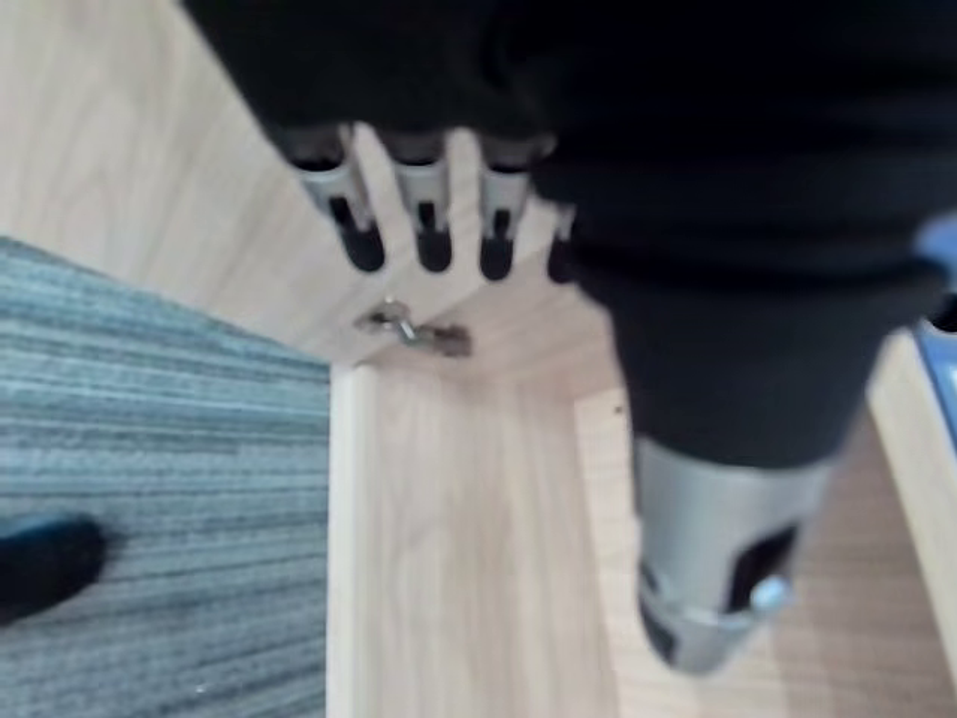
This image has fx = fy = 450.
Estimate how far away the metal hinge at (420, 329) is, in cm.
40.5
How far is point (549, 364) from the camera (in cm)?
48.7
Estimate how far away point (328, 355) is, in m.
0.435
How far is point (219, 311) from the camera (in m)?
0.373
